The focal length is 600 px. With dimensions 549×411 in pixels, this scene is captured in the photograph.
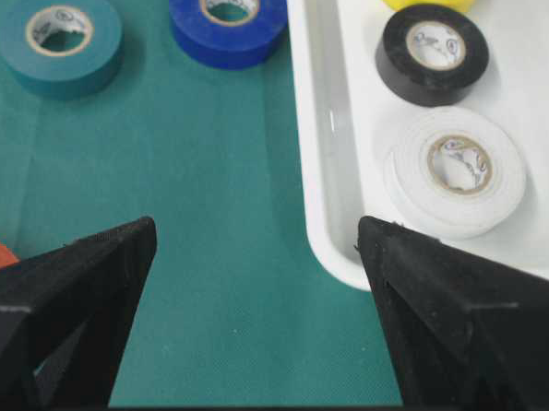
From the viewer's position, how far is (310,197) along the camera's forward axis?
0.290 m

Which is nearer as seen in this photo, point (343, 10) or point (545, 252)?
point (545, 252)

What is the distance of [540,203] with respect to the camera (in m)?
0.348

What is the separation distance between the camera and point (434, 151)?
0.332 meters

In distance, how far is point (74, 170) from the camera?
32.4 centimetres

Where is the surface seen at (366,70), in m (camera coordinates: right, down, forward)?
(0.057, -0.083, 0.371)

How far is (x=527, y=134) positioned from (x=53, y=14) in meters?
0.290

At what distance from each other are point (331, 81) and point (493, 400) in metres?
0.300

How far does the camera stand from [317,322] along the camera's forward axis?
306 millimetres

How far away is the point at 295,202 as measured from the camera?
1.092ft

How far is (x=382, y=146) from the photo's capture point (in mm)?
351

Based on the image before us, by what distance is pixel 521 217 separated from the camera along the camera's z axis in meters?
0.343

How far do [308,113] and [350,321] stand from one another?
10.9cm

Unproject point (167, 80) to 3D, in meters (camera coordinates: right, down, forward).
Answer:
(-0.063, -0.074, 0.356)

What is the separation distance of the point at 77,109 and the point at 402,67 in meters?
0.189

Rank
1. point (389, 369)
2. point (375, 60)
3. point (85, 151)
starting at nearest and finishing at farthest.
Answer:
point (389, 369), point (85, 151), point (375, 60)

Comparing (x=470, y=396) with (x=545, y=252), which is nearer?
(x=470, y=396)

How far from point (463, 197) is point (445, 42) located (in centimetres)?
11.0

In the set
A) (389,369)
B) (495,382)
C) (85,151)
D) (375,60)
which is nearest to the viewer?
(495,382)

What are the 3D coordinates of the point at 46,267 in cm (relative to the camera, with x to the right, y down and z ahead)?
(-4.1, 1.1, 10.9)

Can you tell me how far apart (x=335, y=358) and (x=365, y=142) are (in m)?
0.127

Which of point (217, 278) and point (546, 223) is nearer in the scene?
point (217, 278)

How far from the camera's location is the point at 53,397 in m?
0.115
